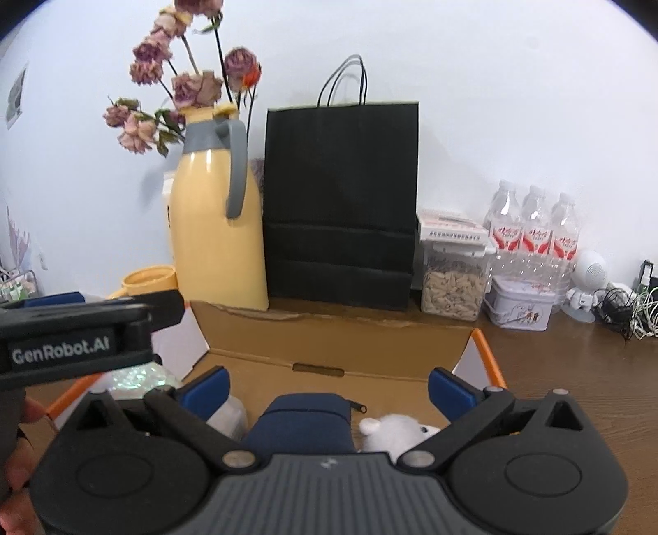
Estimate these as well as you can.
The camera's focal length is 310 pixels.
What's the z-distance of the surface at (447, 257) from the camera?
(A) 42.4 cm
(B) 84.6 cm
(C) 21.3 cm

A

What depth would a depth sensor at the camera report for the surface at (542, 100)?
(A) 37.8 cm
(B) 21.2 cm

A

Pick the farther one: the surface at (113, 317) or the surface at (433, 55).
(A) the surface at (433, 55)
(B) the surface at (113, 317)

A

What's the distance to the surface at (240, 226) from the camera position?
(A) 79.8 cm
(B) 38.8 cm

B

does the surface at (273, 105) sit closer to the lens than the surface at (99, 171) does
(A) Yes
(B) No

A

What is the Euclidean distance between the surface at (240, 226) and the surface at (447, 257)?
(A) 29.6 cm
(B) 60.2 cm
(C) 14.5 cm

A

